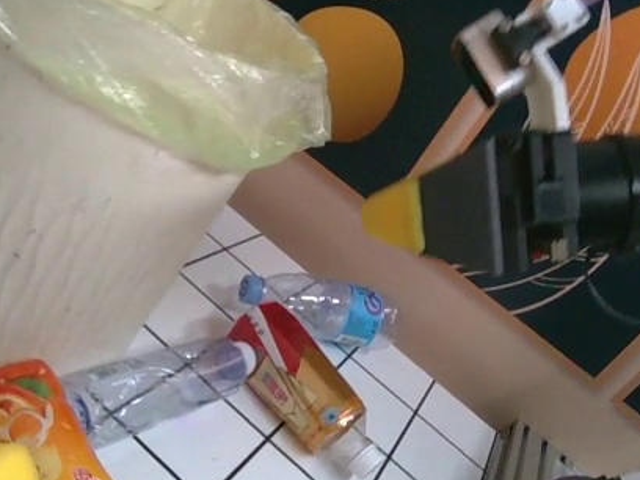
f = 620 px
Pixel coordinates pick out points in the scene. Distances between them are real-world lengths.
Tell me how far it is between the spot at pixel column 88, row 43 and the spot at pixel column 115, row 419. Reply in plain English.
The distance is about 297 millimetres.
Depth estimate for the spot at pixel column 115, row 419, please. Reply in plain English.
The spot at pixel column 115, row 419 sits about 475 millimetres away.
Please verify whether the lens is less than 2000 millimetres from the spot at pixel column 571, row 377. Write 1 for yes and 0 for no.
1
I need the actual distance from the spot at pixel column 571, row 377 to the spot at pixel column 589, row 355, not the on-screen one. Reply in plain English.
My estimate is 38 millimetres.
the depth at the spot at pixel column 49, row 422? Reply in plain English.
Close to 377 millimetres.
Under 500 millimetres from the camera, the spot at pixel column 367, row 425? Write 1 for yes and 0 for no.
0
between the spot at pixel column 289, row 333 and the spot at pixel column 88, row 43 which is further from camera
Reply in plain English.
It's the spot at pixel column 289, row 333.
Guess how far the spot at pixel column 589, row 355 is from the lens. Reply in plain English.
Its depth is about 778 millimetres.
